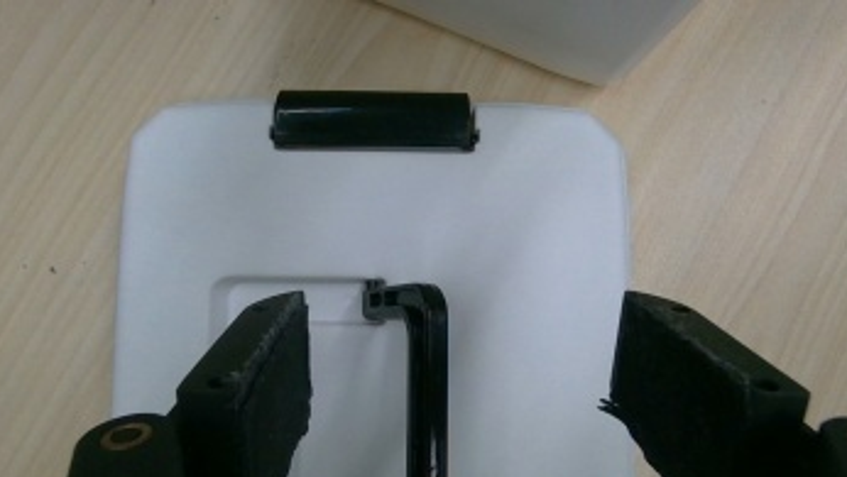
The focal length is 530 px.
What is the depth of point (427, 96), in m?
0.184
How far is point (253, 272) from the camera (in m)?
0.181
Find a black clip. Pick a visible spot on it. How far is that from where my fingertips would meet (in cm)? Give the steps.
Where the fingertips would meet: pixel (461, 329), depth ≈ 11.4 cm
Black clip: pixel (373, 118), depth ≈ 18.1 cm
Forward = object depth - fingertip depth = 18.1 - 11.4 = 6.7 cm
Right of the fingertips ≈ -2.4 cm
Down from the fingertips ≈ -6.7 cm
Straight-line distance = sqrt(forward^2 + right^2 + down^2) = sqrt(6.7^2 + (-2.4)^2 + (-6.7)^2) = 9.8 cm
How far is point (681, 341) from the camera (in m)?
0.083
